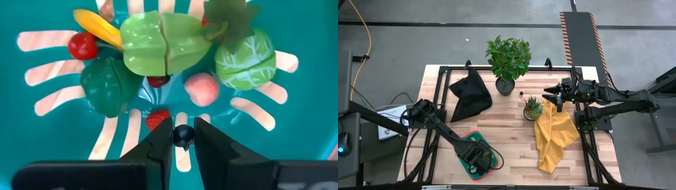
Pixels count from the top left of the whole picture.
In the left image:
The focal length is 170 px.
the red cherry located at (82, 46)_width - 0.024 m
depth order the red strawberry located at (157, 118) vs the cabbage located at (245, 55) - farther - the red strawberry
